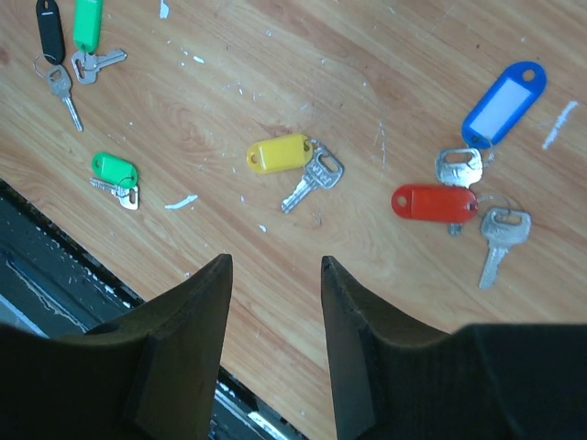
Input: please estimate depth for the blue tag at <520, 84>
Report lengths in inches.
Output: 7.2 inches
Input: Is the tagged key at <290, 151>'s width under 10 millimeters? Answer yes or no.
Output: no
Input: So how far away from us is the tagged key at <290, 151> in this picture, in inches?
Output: 9.3 inches
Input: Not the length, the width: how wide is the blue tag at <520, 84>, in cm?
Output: 2.2 centimeters
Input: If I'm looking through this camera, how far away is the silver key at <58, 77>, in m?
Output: 0.290 meters
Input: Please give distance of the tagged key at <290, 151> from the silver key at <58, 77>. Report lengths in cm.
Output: 21.1 centimeters
